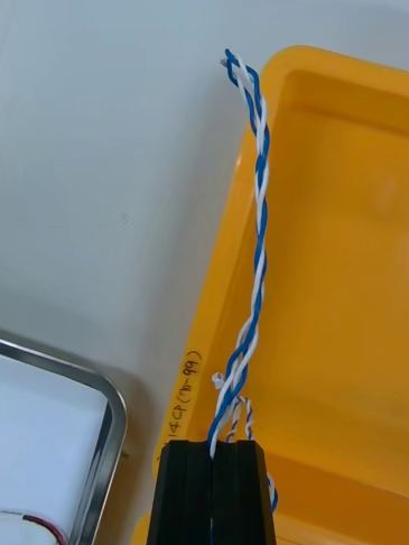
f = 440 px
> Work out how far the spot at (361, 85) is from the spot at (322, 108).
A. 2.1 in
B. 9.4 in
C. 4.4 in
A
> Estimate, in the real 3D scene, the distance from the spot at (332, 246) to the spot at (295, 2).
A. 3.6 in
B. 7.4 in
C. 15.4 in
B
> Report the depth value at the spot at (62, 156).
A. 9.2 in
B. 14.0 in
B
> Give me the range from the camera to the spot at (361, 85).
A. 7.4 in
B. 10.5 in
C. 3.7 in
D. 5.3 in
B
